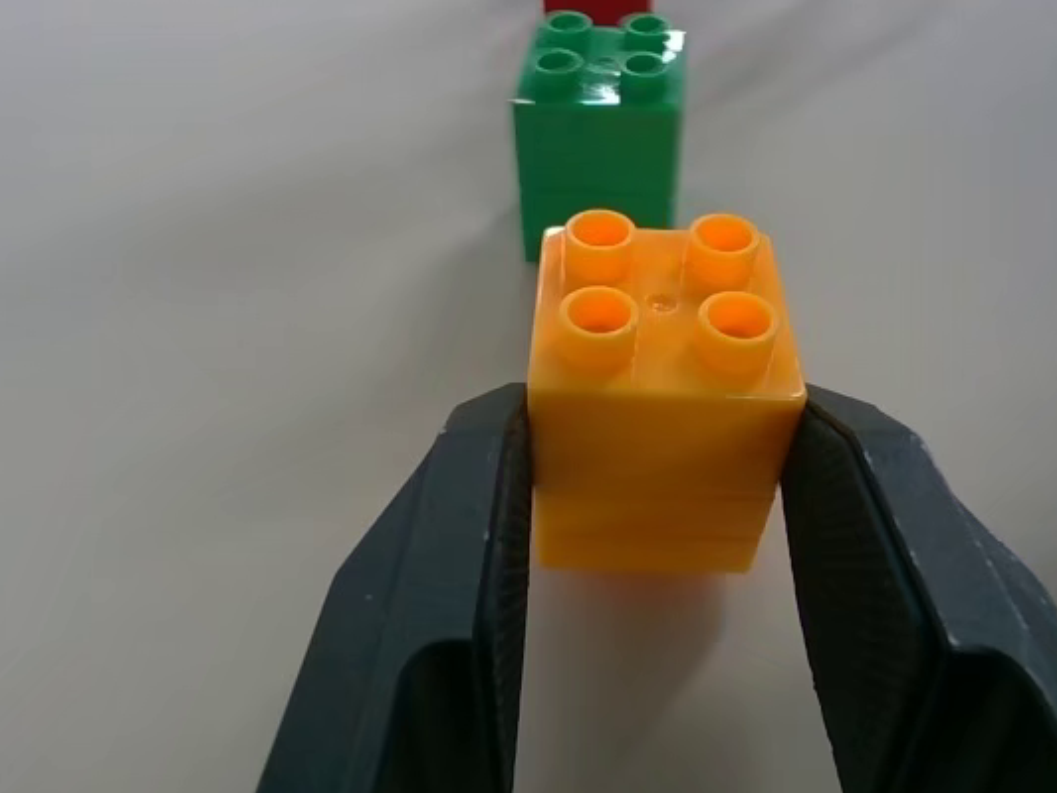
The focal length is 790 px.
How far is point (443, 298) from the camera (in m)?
0.160
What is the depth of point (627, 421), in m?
0.091
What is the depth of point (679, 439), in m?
0.093
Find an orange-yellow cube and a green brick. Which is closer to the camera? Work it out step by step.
Orange-yellow cube: pixel (667, 391), depth ≈ 8.8 cm
Green brick: pixel (595, 108), depth ≈ 14.2 cm
Depths: 8.8 < 14.2
Closer: orange-yellow cube
